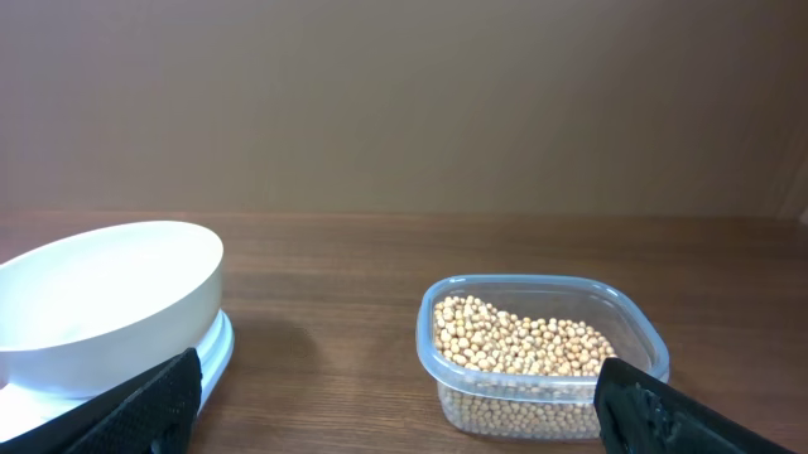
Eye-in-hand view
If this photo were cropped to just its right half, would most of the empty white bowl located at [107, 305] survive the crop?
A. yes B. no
B.
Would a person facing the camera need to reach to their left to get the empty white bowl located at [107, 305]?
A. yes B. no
B.
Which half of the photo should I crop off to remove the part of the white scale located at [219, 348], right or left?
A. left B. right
A.
